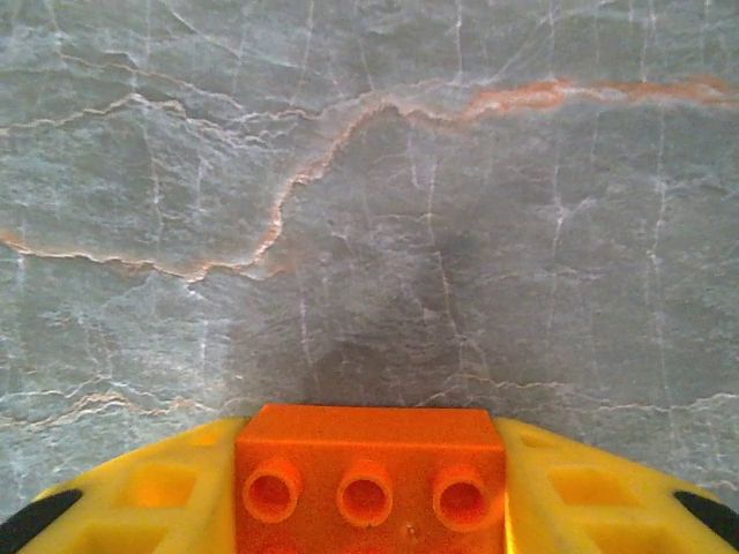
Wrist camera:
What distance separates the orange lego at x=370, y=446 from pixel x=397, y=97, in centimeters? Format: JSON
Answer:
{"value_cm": 7.1}
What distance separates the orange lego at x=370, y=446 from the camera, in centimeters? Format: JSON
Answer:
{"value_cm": 7.8}
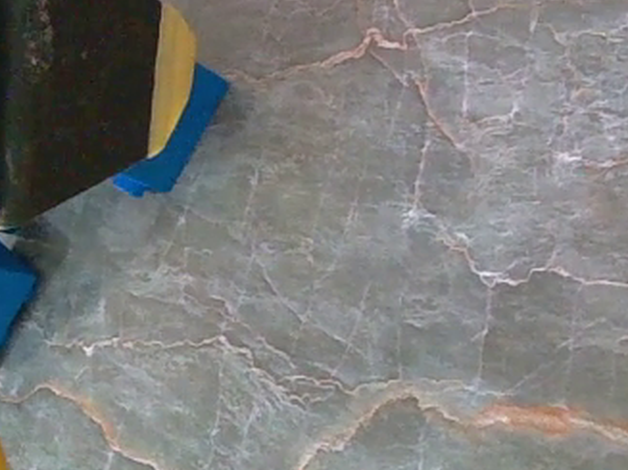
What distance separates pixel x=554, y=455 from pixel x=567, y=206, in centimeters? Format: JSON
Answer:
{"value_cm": 5.3}
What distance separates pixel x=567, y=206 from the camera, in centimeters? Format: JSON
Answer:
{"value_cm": 16.1}
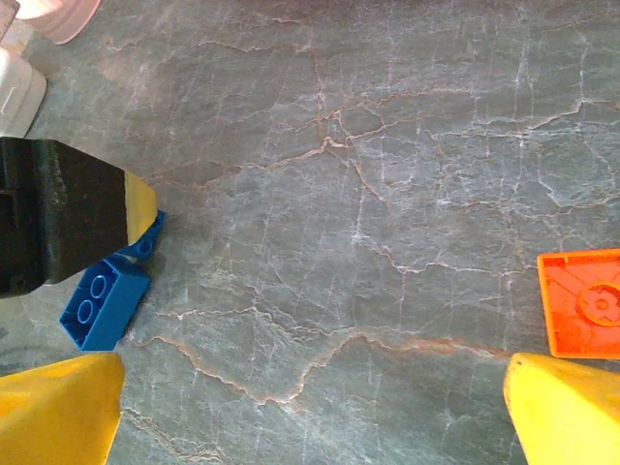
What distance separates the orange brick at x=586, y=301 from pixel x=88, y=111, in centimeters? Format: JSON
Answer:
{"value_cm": 36.2}
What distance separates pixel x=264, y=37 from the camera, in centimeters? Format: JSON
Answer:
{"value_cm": 23.5}
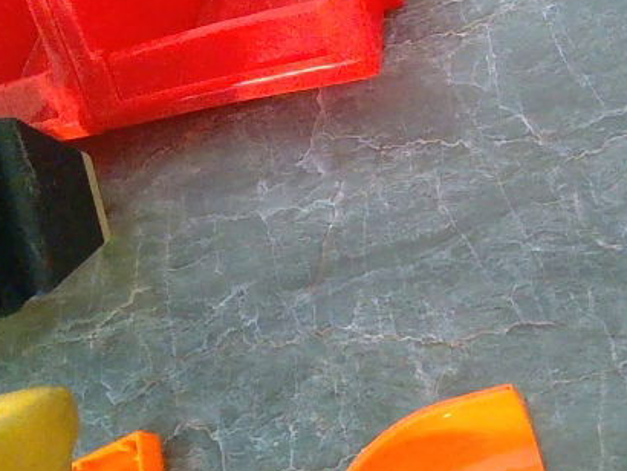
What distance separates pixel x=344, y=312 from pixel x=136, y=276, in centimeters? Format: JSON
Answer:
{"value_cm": 9.4}
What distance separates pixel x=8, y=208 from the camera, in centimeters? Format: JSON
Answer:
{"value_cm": 20.2}
